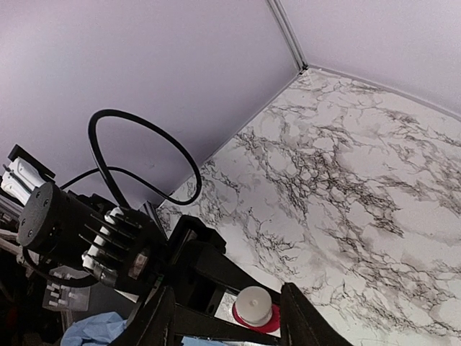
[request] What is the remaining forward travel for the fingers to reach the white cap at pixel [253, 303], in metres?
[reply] 0.010
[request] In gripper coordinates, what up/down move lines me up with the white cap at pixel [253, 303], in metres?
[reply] 0.021 down
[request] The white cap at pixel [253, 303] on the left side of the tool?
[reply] No.
